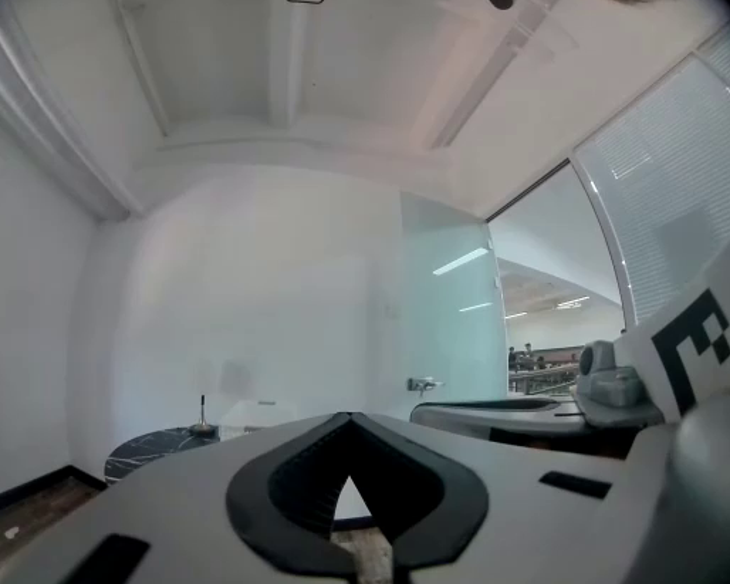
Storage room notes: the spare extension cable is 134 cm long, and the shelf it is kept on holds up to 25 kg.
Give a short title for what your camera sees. Gripper view of a white-walled office room
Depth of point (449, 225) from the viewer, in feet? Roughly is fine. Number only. 5
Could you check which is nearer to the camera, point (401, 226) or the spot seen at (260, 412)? spot seen at (260, 412)
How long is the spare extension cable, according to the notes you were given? The spare extension cable is 134 cm long.
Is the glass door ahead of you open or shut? The glass door is open.
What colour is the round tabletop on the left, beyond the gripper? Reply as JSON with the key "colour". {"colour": "black"}
